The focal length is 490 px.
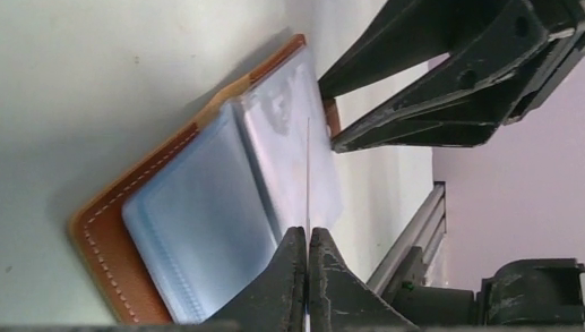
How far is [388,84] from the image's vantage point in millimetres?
421

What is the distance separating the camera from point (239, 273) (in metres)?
0.18

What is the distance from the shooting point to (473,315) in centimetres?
37.4

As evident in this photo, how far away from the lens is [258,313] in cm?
8.4

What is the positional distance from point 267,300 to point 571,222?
2.164ft

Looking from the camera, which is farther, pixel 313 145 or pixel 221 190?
pixel 313 145

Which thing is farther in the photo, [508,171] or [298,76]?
[508,171]

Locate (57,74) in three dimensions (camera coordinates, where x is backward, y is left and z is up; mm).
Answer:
(-127, 60, 23)

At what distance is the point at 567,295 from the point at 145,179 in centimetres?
32.1

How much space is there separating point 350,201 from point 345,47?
103 mm

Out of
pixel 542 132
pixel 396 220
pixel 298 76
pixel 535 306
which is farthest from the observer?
pixel 542 132

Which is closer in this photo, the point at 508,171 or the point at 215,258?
the point at 215,258

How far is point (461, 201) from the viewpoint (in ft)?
2.25

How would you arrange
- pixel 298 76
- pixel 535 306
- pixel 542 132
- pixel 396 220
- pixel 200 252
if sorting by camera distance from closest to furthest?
pixel 200 252
pixel 298 76
pixel 535 306
pixel 396 220
pixel 542 132

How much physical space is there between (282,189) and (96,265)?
0.10m

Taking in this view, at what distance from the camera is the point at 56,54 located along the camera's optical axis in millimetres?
126

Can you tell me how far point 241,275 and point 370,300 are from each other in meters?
0.10

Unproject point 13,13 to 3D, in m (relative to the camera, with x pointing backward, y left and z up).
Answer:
(-0.116, 0.065, 0.035)

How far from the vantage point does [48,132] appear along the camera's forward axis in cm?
12.4

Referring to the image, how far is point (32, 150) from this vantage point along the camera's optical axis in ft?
0.39

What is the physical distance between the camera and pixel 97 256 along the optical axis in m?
0.13

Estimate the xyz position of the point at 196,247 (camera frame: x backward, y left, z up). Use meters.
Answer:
(-0.161, 0.032, -0.027)

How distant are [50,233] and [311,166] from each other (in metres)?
0.14
